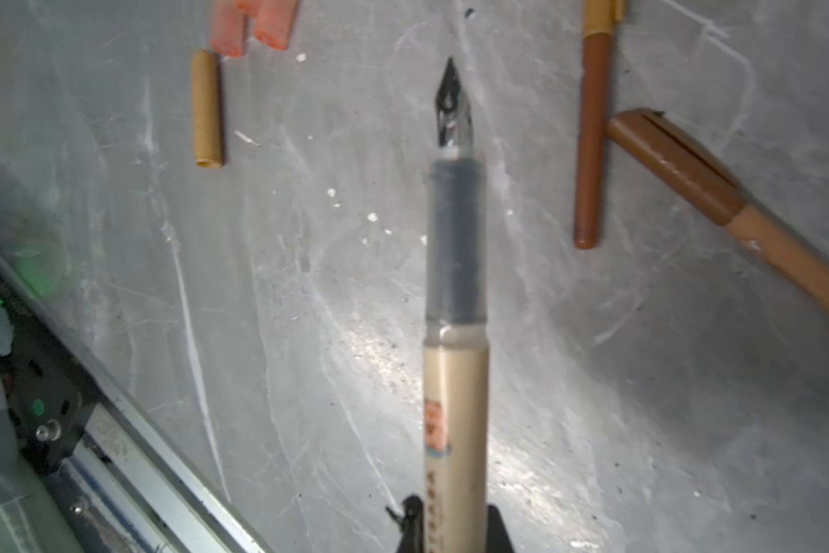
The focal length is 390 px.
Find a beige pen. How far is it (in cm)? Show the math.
Location: (454, 354)
Endpoints: (424, 361), (488, 361)
Size in pixels = 488 − 424 = 64 px
Real size ≈ 1.2 cm
Depth = focal length × real size ÷ size in pixels = 390 × 1.2 ÷ 64 = 7.3 cm
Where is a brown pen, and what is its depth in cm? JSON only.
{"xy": [591, 146], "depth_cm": 16.3}
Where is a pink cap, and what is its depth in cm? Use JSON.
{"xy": [267, 22], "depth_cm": 20.1}
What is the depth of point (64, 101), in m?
0.261
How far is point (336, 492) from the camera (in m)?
0.214
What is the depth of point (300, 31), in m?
0.210
